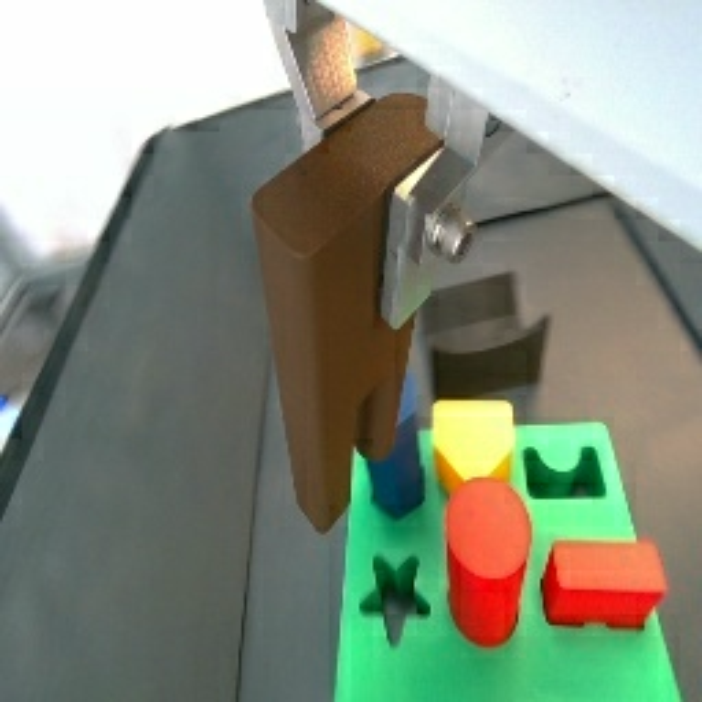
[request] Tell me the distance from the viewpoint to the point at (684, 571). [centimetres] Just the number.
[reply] 35.4
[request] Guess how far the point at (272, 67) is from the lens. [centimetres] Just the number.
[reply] 70.6
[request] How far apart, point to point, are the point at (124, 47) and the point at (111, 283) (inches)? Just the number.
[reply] 15.1
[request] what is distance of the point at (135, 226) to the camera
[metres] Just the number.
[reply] 0.528
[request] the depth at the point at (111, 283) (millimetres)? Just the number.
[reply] 471
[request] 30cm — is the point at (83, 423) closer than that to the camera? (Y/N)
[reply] N
